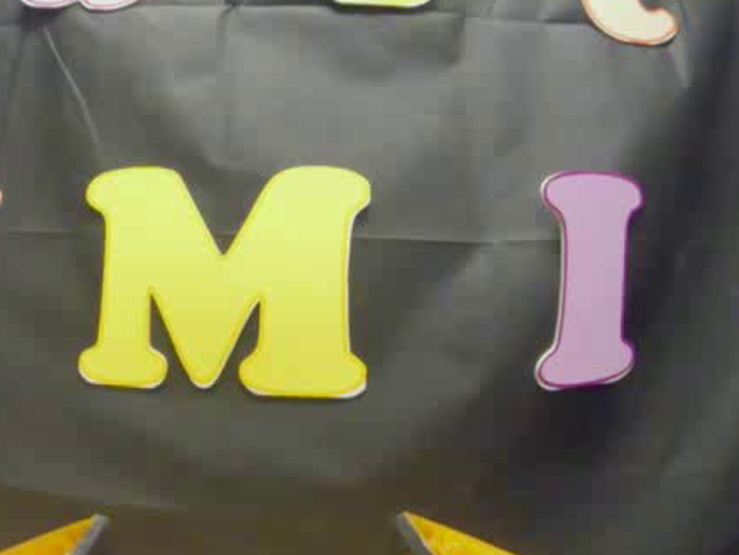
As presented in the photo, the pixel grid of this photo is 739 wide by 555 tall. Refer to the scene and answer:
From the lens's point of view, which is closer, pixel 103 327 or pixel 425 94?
pixel 103 327

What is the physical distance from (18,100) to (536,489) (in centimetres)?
92.6

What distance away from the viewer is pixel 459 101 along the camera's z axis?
70.9cm

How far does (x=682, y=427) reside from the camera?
0.669 m

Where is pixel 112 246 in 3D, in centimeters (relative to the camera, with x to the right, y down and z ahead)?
(-30.8, -4.4, 62.0)

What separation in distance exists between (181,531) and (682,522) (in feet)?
2.332

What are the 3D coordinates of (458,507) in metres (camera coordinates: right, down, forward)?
(0.123, 0.322, 0.642)

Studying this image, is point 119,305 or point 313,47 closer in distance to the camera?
point 119,305

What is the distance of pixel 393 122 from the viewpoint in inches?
27.27

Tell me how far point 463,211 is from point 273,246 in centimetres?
23.6

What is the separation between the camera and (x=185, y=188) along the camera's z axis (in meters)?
0.644

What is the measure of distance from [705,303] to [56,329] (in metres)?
0.866

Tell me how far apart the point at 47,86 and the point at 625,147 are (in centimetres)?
81.6

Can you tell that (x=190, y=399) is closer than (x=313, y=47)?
Yes

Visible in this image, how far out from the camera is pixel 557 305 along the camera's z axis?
0.661m

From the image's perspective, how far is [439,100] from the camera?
707mm

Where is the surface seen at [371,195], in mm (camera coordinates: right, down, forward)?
(4, -111, 668)

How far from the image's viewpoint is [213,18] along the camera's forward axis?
69.3 cm

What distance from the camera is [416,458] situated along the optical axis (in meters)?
0.631

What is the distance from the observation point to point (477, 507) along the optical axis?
64.6cm

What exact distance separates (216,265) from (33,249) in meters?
0.243
